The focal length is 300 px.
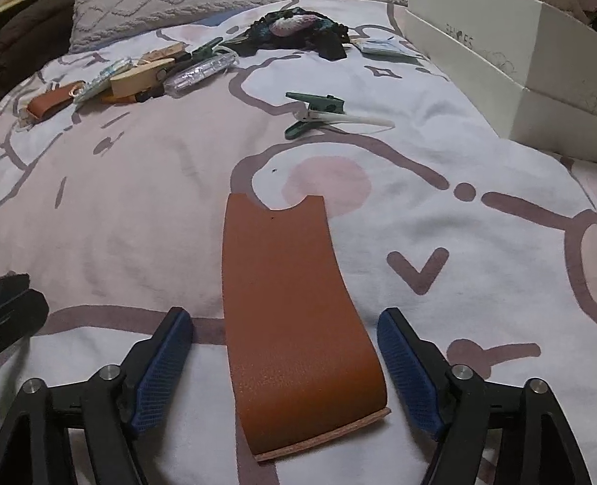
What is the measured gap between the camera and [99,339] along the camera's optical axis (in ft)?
0.322

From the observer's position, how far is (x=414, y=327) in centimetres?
9.9

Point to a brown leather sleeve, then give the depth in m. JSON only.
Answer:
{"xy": [293, 323], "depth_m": 0.091}

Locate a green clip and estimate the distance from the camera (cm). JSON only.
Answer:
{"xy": [327, 101], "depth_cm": 18.6}

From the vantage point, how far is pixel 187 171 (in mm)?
161

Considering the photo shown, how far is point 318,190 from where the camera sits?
14.5 centimetres

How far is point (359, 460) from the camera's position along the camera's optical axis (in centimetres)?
7.1

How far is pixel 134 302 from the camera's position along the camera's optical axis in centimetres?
11.0

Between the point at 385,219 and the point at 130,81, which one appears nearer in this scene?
the point at 385,219

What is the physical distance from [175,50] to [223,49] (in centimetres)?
12.9

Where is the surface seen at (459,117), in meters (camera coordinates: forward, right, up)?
(0.191, 0.126, 0.095)

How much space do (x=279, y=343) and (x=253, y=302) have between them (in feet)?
0.058

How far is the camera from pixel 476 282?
10.7 cm

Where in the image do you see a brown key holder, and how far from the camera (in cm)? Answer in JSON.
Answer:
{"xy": [53, 100], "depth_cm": 27.3}

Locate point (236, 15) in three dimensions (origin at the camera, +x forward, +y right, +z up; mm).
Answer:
(412, -109, 413)

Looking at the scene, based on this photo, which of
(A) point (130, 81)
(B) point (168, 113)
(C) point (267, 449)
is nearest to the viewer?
(C) point (267, 449)

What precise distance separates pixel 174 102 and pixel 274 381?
0.829ft

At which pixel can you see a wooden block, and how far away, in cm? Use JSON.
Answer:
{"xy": [140, 80], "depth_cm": 25.5}

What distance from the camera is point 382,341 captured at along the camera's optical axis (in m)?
0.099

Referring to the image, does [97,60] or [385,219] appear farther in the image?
[97,60]

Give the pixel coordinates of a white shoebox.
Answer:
(523, 73)

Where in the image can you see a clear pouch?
[200, 71]

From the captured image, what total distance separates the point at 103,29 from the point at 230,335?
2.846ft
